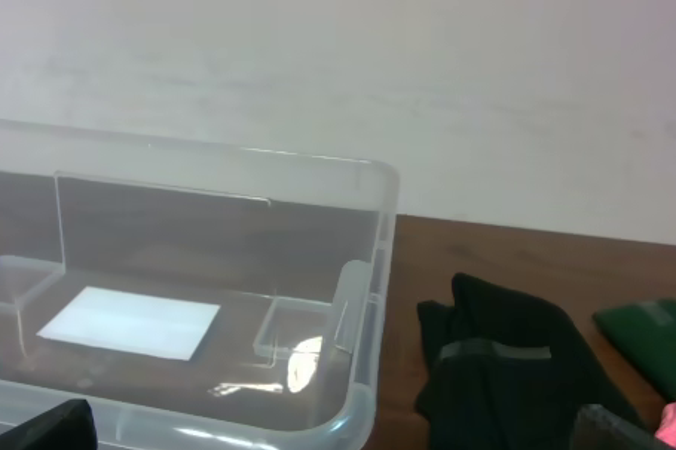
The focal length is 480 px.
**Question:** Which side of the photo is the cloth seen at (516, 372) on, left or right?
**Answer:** right

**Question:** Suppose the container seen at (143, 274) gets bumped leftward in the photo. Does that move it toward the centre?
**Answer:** no

